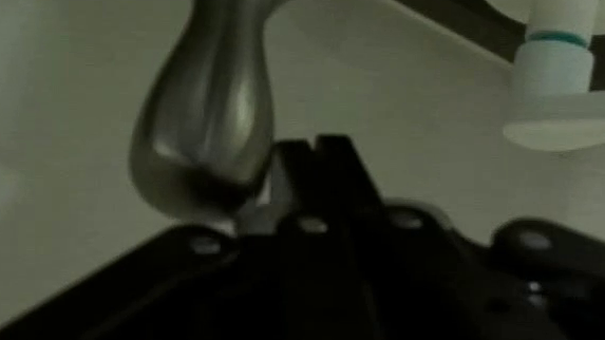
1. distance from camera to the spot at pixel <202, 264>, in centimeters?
The spot at pixel <202, 264> sits about 11.5 cm away.
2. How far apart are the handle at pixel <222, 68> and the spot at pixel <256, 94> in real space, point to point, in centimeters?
0.9 cm
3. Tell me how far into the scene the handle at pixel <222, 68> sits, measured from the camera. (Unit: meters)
Maybe 0.158 m.
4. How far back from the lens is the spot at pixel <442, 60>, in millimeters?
Maybe 356 mm.
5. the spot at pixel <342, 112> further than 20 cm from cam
yes
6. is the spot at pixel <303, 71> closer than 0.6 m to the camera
yes
